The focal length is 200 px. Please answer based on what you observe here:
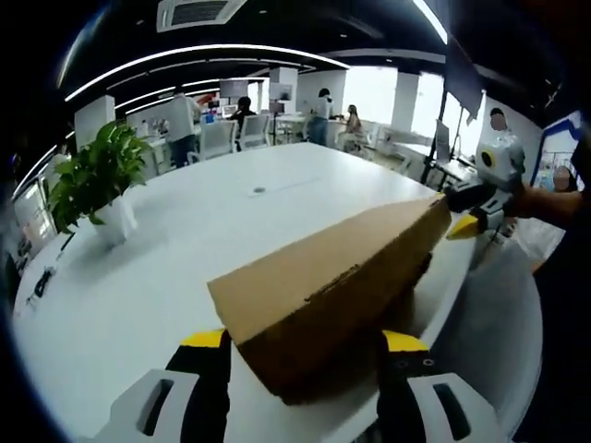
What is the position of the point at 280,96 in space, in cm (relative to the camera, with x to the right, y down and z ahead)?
(-46.2, -264.8, 279.9)

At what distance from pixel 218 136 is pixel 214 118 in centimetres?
315.4

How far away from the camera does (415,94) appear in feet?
9.535

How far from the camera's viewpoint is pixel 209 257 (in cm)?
36.4

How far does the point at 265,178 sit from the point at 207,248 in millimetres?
397

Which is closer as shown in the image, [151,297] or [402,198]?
[151,297]

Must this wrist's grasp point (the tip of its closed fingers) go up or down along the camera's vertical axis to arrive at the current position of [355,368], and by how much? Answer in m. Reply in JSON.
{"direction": "down", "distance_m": 0.120}

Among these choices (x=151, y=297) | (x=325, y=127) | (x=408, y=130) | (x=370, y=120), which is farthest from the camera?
(x=370, y=120)

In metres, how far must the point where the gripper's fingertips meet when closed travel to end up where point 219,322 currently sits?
0.199

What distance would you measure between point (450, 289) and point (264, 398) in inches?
15.57

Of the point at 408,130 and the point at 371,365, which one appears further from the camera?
the point at 408,130

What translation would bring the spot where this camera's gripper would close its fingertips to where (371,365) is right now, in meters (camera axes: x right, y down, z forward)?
(0.093, 0.119, 0.096)

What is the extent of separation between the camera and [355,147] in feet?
13.231

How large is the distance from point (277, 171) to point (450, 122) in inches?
164.72

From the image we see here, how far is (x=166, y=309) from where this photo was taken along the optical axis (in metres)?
0.259

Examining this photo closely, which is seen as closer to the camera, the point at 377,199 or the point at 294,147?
the point at 377,199

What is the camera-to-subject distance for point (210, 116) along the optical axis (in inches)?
151.53

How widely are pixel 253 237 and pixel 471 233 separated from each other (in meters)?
0.401

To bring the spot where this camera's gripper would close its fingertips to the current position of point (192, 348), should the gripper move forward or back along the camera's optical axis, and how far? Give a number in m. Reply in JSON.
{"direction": "back", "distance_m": 0.047}

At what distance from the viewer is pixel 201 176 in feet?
2.332

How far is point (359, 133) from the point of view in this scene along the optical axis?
3.803 meters

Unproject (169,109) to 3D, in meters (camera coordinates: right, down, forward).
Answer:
(-1.729, -1.689, 1.581)

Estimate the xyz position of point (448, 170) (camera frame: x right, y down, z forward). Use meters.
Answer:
(0.750, -0.380, 0.776)

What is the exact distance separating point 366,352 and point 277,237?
0.949ft

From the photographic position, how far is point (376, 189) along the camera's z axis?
0.674 m

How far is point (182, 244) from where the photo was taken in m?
0.388

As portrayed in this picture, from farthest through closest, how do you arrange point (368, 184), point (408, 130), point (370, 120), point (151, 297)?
point (370, 120) → point (408, 130) → point (368, 184) → point (151, 297)
